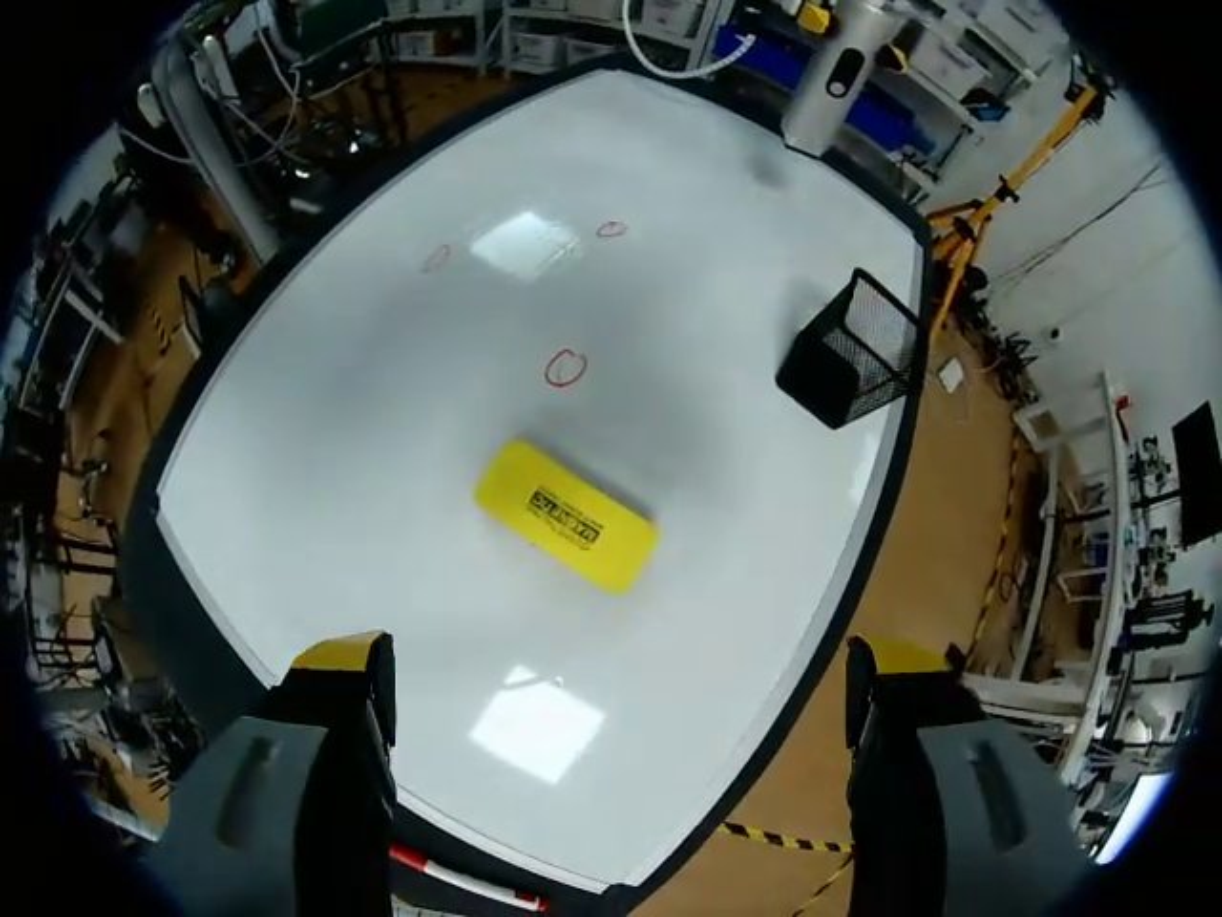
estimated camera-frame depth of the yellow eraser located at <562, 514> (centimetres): 23.4
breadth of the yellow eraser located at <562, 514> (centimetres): 4.6
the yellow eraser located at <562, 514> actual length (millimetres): 110
